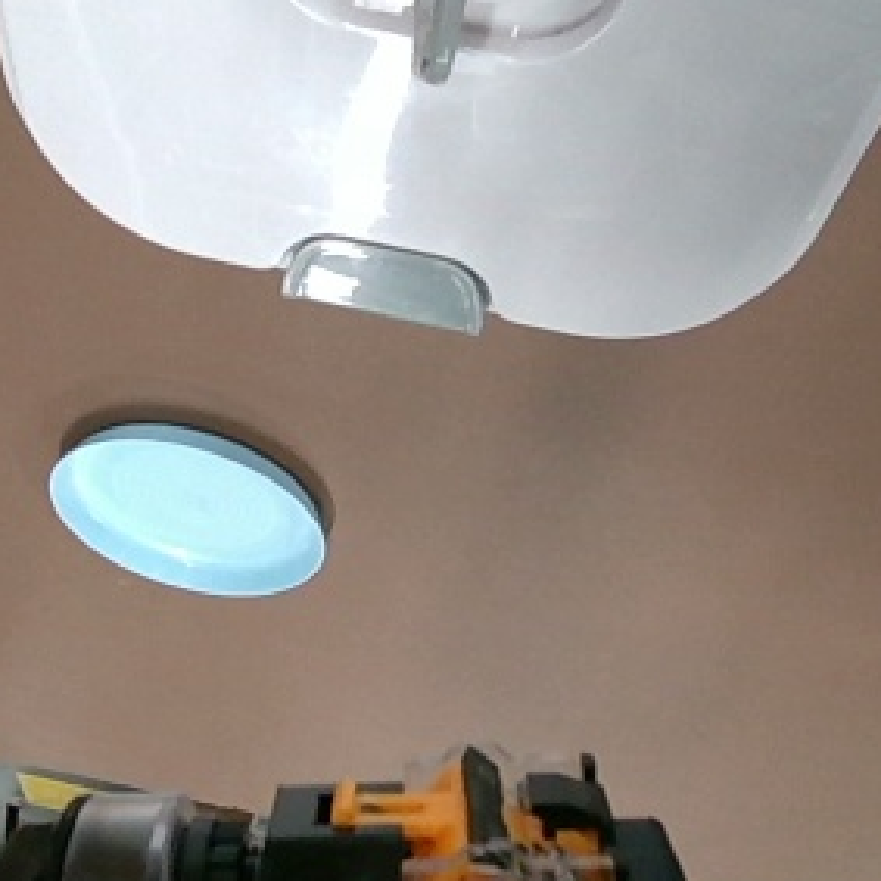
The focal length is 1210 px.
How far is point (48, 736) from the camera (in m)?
1.196
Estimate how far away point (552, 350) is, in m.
0.617
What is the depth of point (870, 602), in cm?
75.4
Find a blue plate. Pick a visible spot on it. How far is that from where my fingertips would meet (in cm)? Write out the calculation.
Where the fingertips would meet: pixel (339, 866), depth ≈ 16.4 cm
Blue plate: pixel (172, 502), depth ≈ 78.5 cm
Ahead = object depth − fingertip depth = 78.5 − 16.4 = 62.1 cm
Right of the fingertips ≈ -14.9 cm
Down from the fingertips ≈ -1.1 cm
Total distance = √(ahead² + right² + down²) = √(62.1² + (-14.9)² + (-1.1)²) = 63.9 cm
